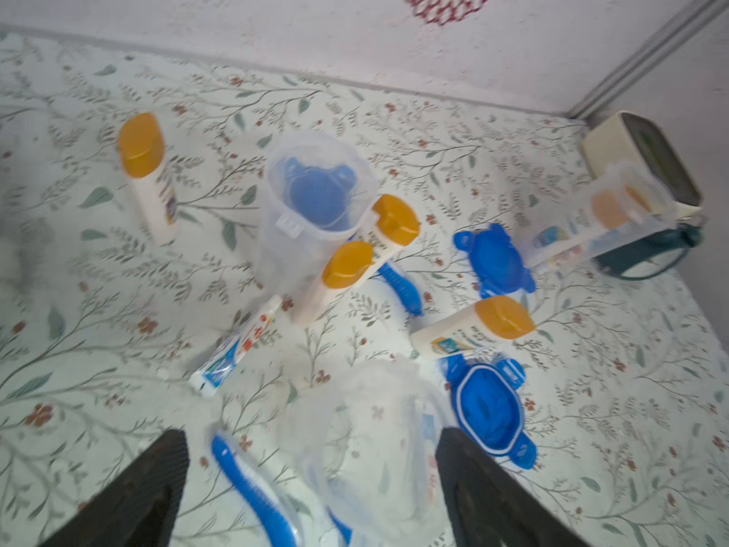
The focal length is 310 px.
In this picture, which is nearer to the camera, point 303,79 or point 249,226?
point 249,226

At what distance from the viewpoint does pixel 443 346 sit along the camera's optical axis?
1.028ft

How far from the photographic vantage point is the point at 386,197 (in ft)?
0.820

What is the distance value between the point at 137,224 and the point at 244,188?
0.370 ft

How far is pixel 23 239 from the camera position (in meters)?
0.224

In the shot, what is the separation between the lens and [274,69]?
17.38 inches

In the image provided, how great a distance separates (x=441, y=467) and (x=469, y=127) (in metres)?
0.548

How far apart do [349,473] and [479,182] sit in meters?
0.412

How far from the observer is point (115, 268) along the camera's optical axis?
0.810ft

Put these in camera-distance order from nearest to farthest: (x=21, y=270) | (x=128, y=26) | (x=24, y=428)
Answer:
(x=24, y=428)
(x=21, y=270)
(x=128, y=26)

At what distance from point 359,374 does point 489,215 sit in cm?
30.2

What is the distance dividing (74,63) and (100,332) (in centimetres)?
29.8

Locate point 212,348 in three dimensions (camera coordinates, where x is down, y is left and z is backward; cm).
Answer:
(6.3, 13.7, -25.9)

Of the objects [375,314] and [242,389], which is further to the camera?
[375,314]

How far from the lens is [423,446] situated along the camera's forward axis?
0.997ft

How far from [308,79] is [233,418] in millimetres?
422

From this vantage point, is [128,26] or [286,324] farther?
[128,26]

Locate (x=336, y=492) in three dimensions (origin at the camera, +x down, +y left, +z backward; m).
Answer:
(0.174, 0.025, -0.260)

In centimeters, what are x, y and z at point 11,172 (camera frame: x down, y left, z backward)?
(-8.8, 32.6, -23.7)

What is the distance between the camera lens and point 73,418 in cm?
20.0

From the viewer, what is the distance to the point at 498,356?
0.387 metres

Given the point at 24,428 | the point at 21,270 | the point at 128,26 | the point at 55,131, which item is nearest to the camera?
the point at 24,428

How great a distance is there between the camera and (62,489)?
7.30 inches
